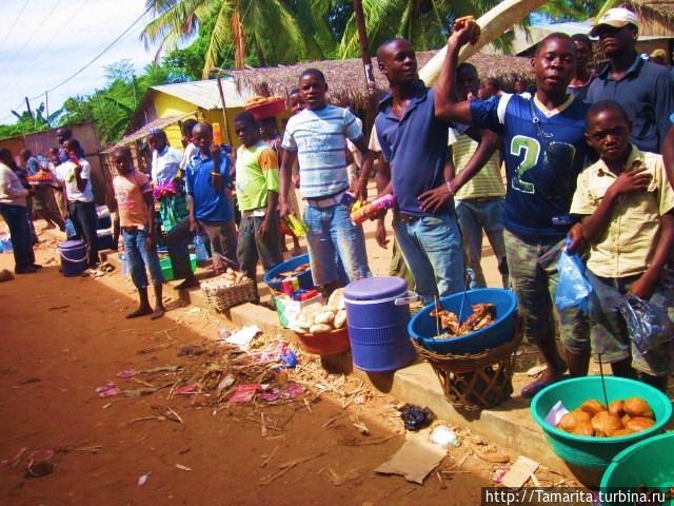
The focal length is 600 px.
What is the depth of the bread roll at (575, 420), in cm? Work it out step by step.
Edges: (556, 425), (593, 429)
Real span ≈ 17.3 cm
Apparent span = √((593 - 556)² + (429 - 425)²) = 37 px
Distance = focal length × real span / apparent span = 600 × 17.3 / 37 = 280.5 cm
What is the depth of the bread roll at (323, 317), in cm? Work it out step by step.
Edges: (314, 320), (334, 316)
Real span ≈ 15.2 cm
Apparent span = √((334 - 314)² + (320 - 316)²) = 20 px
Distance = focal length × real span / apparent span = 600 × 15.2 / 20 = 456.0 cm
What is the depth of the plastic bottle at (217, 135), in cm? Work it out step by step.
Edges: (215, 122), (219, 145)
Real span ≈ 33.4 cm
Apparent span = √((219 - 215)² + (145 - 122)²) = 23 px
Distance = focal length × real span / apparent span = 600 × 33.4 / 23 = 871.3 cm
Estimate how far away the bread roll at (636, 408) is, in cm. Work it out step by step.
Edges: (623, 407), (652, 410)
Real span ≈ 13.5 cm
Apparent span = √((652 - 623)² + (410 - 407)²) = 29 px
Distance = focal length × real span / apparent span = 600 × 13.5 / 29 = 279.3 cm
